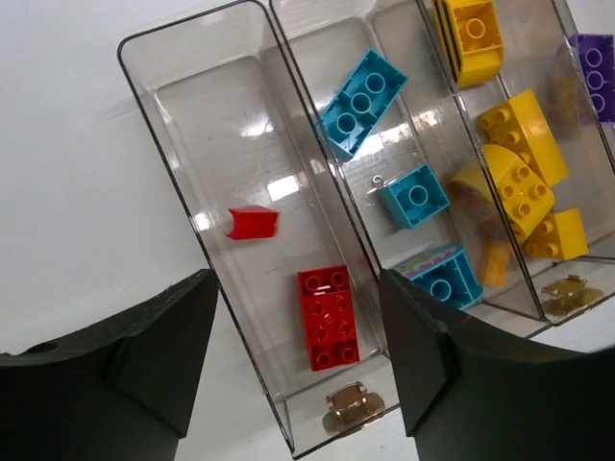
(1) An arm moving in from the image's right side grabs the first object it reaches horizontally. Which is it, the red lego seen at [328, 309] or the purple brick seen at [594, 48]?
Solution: the purple brick
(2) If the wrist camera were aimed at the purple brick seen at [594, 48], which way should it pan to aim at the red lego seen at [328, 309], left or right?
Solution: left
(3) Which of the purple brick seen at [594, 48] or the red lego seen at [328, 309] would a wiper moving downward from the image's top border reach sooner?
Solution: the purple brick
